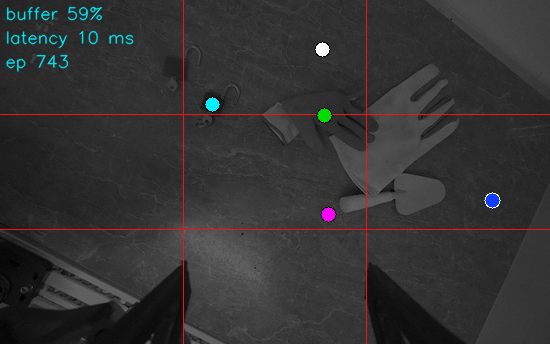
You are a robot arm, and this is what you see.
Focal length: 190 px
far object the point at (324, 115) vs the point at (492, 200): point at (492, 200)
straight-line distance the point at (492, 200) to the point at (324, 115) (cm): 39.7
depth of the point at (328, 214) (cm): 35.9
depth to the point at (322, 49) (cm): 34.9
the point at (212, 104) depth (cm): 32.3
